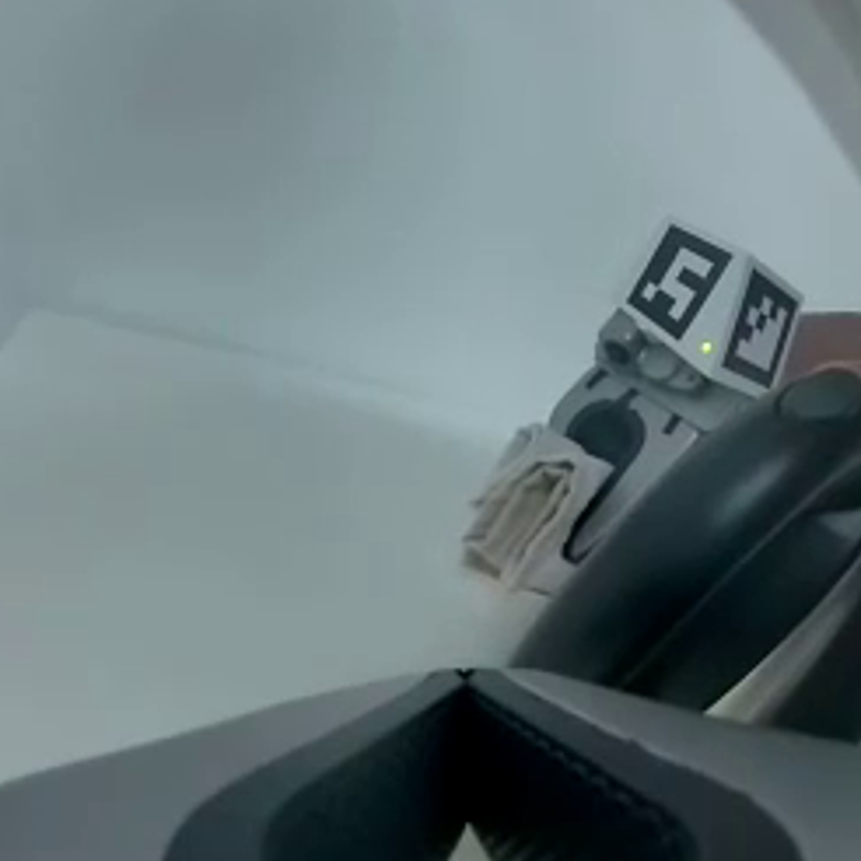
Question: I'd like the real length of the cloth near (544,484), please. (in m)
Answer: 0.084

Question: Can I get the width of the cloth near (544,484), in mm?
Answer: 50

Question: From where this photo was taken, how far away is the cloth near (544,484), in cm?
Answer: 26.0

